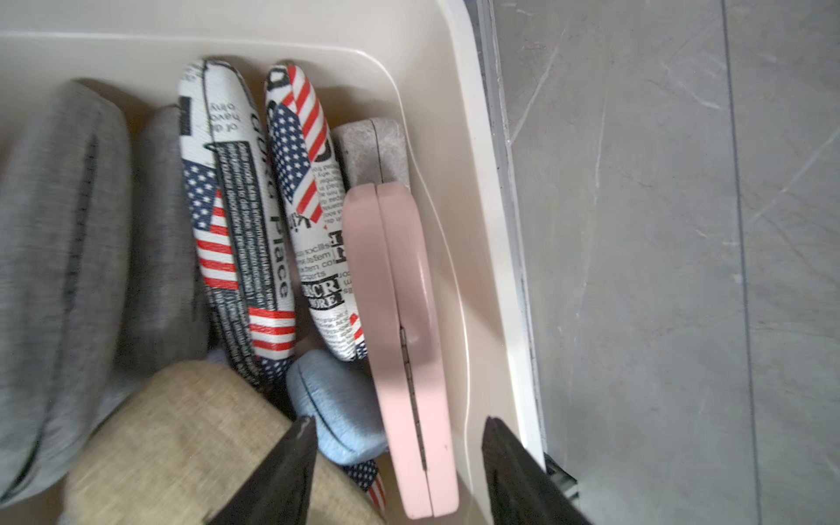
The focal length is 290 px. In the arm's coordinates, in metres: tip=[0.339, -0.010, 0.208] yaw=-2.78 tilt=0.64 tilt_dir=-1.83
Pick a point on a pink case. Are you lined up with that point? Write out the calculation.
Pink case: pixel (405, 340)
Spot straight below the gripper: (379, 398)
Error right in the picture ≈ 0.008 m
Error up in the picture ≈ 0.022 m
Picture right, in the arm's axes = (cos(yaw), sin(yaw)) = (cos(-2.78), sin(-2.78)) = (-0.935, -0.354)
Picture up, in the arm's axes = (-sin(yaw), cos(yaw)) = (0.354, -0.935)
Move = error right × picture right + error up × picture up = 0.008 × (-0.935, -0.354) + 0.022 × (0.354, -0.935) = (0.000, -0.023) m
New position = tip + move = (0.339, -0.010) + (0.000, -0.023) = (0.339, -0.033) m
Distance to move = √(0.000² + (-0.023)²) = 0.023 m
Lined up (within 0.02 m)? 0.023 ≥ 0.02, so no
